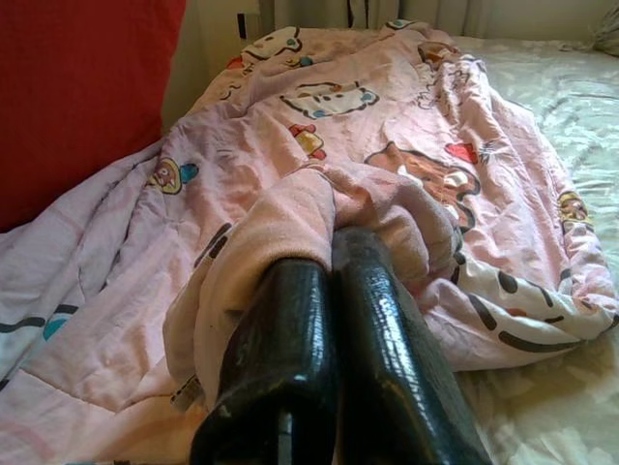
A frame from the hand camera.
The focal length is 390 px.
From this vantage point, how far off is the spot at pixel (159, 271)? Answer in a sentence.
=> The spot at pixel (159, 271) is at a depth of 46.9 centimetres.
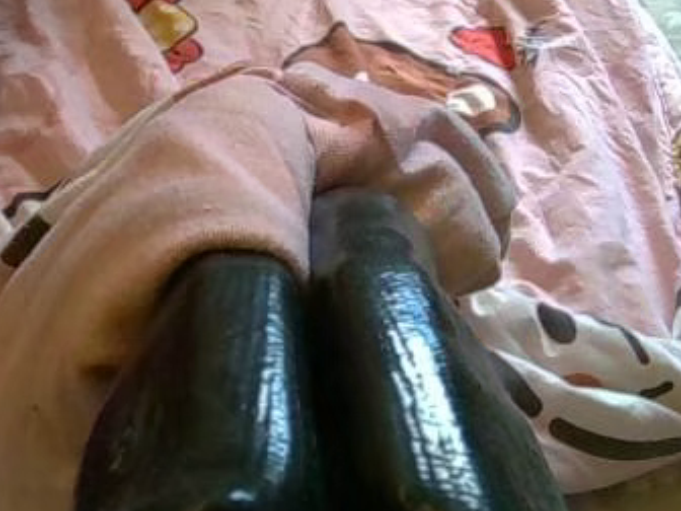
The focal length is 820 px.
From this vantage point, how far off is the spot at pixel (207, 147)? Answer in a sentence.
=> The spot at pixel (207, 147) is at a depth of 8.4 centimetres.
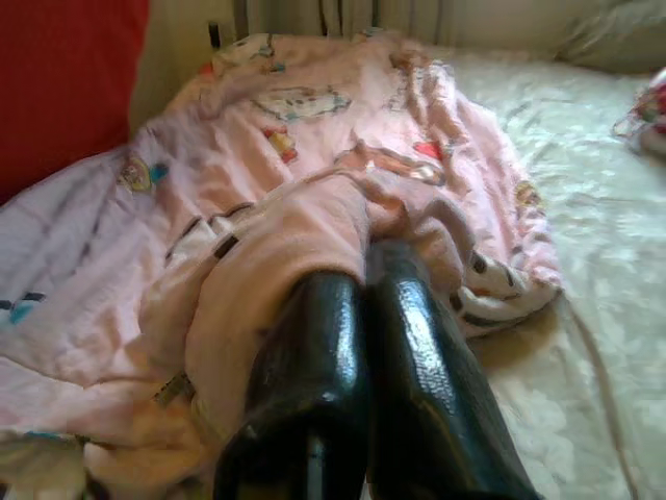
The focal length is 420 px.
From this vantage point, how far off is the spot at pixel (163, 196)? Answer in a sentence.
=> The spot at pixel (163, 196) is at a depth of 63.1 centimetres.
